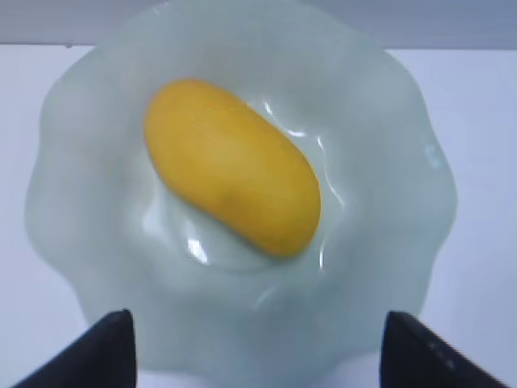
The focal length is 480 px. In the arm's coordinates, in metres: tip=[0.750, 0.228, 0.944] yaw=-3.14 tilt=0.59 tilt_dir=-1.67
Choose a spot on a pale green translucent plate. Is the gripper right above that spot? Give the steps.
Pale green translucent plate: at (241, 318)
Spot straight below the gripper: (232, 332)
Gap right in the picture ≈ 0.005 m
Gap up in the picture ≈ 0.008 m
Picture right, in the arm's axes = (cos(yaw), sin(yaw)) = (cos(-3.14), sin(-3.14)) = (-1.000, -0.002)
Picture up, in the arm's axes = (-sin(yaw), cos(yaw)) = (0.002, -1.000)
Move = gap right × picture right + gap up × picture up = 0.005 × (-1.000, -0.002) + 0.008 × (0.002, -1.000) = (-0.005, -0.008) m
Target = tip + move = (0.750, 0.228) + (-0.005, -0.008) = (0.745, 0.220) m
Distance to move = √((-0.005)² + (-0.008)²) = 0.009 m
Lined up (within 0.02 m)? 0.009 < 0.02, so yes
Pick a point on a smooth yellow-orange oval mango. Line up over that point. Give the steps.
Smooth yellow-orange oval mango: at (218, 153)
Spot straight below the gripper: (232, 332)
Gap right in the picture ≈ -0.011 m
Gap up in the picture ≈ 0.088 m
Picture right, in the arm's axes = (cos(yaw), sin(yaw)) = (cos(-3.14), sin(-3.14)) = (-1.000, -0.002)
Picture up, in the arm's axes = (-sin(yaw), cos(yaw)) = (0.002, -1.000)
Move = gap right × picture right + gap up × picture up = -0.011 × (-1.000, -0.002) + 0.088 × (0.002, -1.000) = (0.011, -0.088) m
Target = tip + move = (0.750, 0.228) + (0.011, -0.088) = (0.761, 0.140) m
Distance to move = √(0.011² + (-0.088)²) = 0.089 m
Already lined up (within 0.02 m)? 0.089 ≥ 0.02, so no
